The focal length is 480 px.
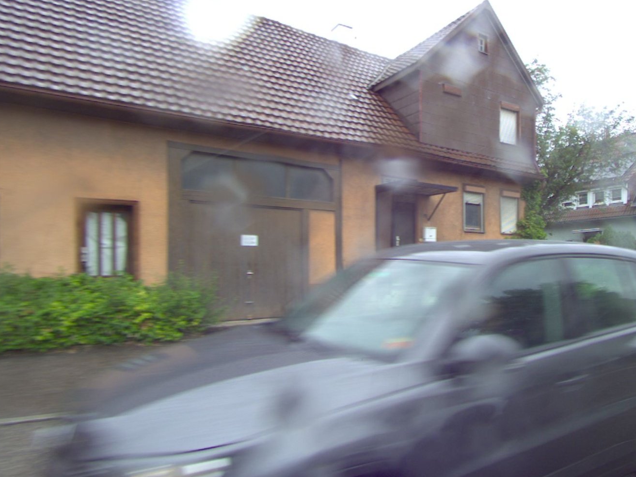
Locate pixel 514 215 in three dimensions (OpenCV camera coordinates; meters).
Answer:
(6.23, -0.71, 14.49)

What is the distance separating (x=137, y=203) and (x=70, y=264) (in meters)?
1.51

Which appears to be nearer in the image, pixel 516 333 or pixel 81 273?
pixel 516 333

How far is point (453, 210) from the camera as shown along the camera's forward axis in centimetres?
1327

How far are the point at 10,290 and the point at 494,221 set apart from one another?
1178cm

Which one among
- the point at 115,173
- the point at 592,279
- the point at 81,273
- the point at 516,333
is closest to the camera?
the point at 516,333

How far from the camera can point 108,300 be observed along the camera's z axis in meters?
7.80

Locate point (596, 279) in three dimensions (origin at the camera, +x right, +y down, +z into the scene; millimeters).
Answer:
(1746, 247, 2790)

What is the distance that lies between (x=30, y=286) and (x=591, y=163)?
16.8 m

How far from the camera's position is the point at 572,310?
9.40ft

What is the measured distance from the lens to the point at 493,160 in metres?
13.7

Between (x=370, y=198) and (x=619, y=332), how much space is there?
30.9 ft

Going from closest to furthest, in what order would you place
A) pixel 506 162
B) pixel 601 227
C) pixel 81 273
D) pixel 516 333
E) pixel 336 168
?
pixel 516 333 → pixel 81 273 → pixel 336 168 → pixel 506 162 → pixel 601 227

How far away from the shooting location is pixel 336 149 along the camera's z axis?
1130cm

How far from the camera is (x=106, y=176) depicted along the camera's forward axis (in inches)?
364

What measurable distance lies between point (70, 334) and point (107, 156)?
3315mm

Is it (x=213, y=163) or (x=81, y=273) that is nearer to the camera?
(x=81, y=273)

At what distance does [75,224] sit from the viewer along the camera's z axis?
901cm

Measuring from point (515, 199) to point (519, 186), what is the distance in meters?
0.43

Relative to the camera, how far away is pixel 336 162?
11.6 meters

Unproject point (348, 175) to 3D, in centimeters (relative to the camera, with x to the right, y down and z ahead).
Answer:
(78, -146, 1163)

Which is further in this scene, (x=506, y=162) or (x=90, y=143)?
(x=506, y=162)

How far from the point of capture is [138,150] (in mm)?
9547
